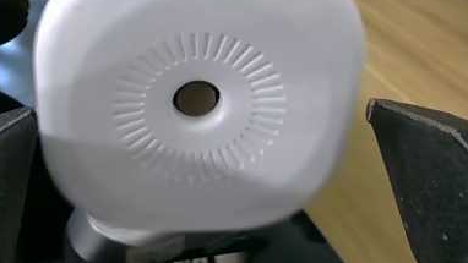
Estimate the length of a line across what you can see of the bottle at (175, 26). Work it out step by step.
Real span ≈ 5.7 cm
Endpoints: (39, 26), (362, 26)
Apparent span = 362 - 39 = 323 px
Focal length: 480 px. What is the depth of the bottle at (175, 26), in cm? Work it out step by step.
Depth = focal length × real span / apparent span = 480 × 5.7 / 323 = 8.5 cm
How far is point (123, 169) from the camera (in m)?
0.094
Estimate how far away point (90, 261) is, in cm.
39.9
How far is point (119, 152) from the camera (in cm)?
9.2
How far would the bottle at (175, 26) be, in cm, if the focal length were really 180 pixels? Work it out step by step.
Depth = focal length × real span / apparent span = 180 × 5.7 / 323 = 3.2 cm
